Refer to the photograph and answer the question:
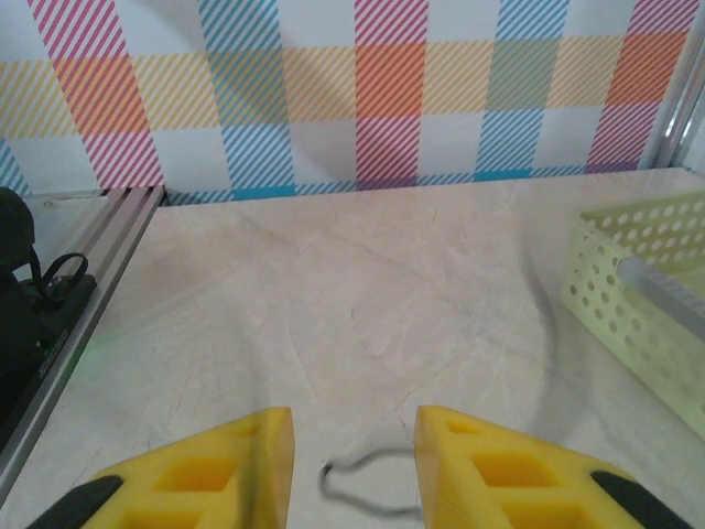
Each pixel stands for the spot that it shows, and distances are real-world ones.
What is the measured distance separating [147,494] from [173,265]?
0.392 metres

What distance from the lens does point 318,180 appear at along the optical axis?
1.984 feet

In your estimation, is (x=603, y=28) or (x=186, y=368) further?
(x=603, y=28)

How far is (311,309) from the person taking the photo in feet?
1.197

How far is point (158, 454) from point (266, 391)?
0.763 ft

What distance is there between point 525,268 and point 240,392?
10.96 inches

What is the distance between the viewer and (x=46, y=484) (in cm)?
24.3

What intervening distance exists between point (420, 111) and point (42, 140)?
1.565 ft

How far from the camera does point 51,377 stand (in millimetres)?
305

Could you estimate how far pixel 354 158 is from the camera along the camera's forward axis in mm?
593

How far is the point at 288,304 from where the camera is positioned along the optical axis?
0.371 metres

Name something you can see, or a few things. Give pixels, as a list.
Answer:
- blurred cable [323, 483]

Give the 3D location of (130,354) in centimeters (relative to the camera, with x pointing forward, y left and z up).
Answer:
(32.6, 16.4, -6.7)

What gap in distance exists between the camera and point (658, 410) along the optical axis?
27.3 centimetres

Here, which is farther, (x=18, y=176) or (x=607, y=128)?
(x=607, y=128)

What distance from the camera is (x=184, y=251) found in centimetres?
44.5

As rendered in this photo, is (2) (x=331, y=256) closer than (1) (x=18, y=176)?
Yes

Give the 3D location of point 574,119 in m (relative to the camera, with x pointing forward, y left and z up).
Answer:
(0.603, -0.319, 0.206)
